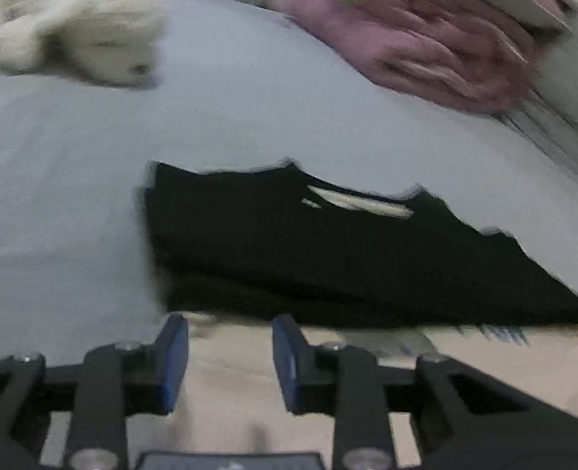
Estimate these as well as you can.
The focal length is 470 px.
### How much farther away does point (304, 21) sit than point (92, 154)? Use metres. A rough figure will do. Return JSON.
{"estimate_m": 0.91}

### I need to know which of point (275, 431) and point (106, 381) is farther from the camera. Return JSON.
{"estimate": "point (275, 431)"}

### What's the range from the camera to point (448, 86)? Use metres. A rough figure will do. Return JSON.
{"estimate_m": 1.02}

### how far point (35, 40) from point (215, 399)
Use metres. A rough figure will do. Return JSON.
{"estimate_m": 0.44}

